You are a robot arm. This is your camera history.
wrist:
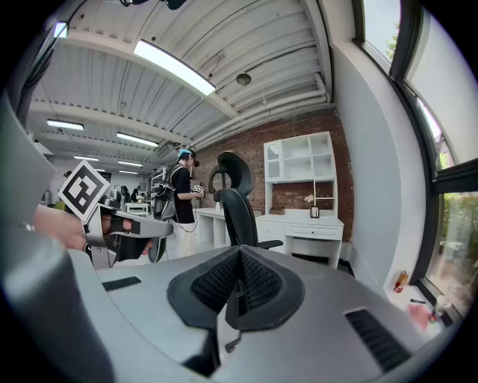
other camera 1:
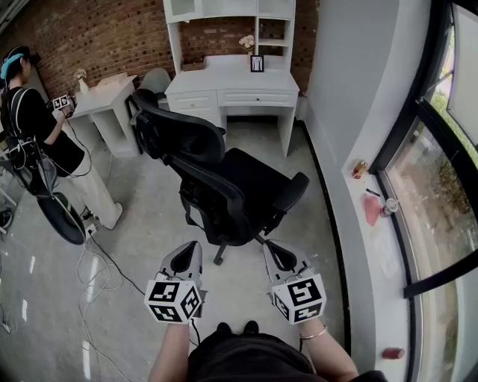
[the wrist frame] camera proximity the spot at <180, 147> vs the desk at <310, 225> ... The desk at <310, 225>.
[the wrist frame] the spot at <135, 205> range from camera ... 236 cm.
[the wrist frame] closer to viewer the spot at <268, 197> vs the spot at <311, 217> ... The spot at <311, 217>.
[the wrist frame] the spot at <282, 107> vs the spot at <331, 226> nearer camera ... The spot at <331, 226>.
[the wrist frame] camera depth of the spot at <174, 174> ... 109 cm.
